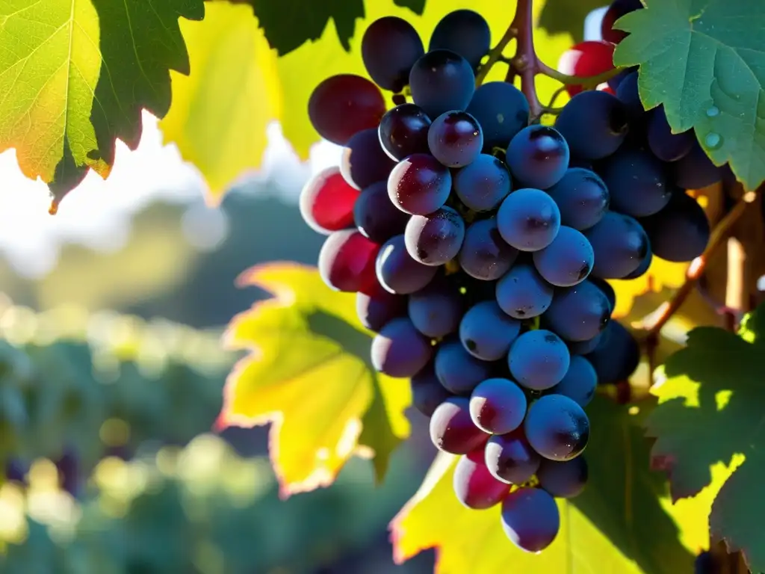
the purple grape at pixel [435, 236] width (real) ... 0.014 m
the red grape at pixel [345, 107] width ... 0.015 m
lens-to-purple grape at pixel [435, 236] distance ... 0.243 m
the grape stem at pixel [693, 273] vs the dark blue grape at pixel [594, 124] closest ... The dark blue grape
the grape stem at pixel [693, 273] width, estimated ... 0.004 m
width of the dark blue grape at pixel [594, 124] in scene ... 0.016 m
